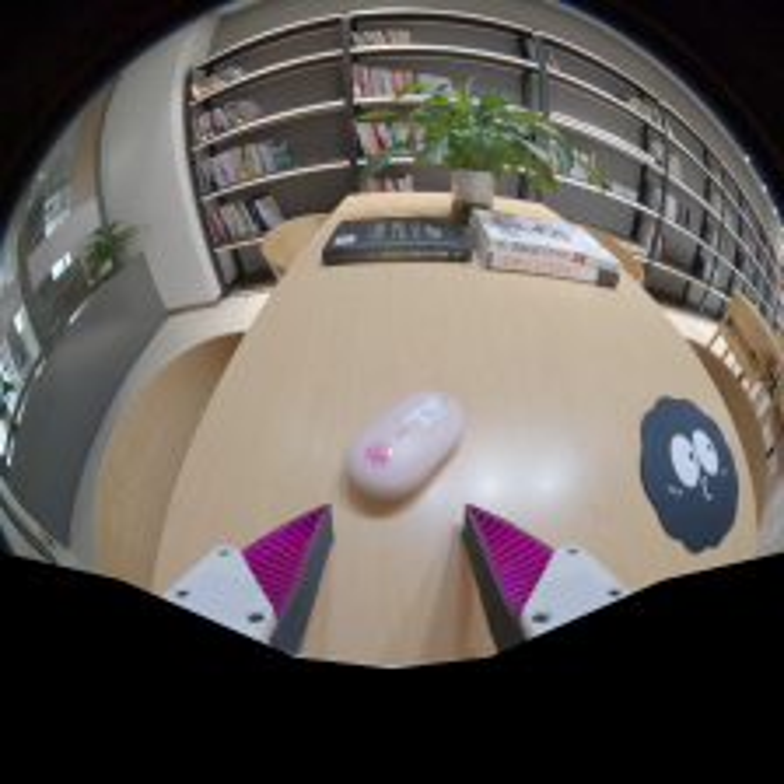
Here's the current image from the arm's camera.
Q: width of the mouse?
A: Close to 56 mm.
Q: Of the two, the counter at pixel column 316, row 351 and the potted plant, which is closest to the camera?
A: Closer: the counter
Q: How far is the mouse from me, looking through this camera?
A: About 208 mm from the camera.
Q: Find the distance between the dark book at pixel column 397, row 239 and the counter.
A: I'd say 265 mm.
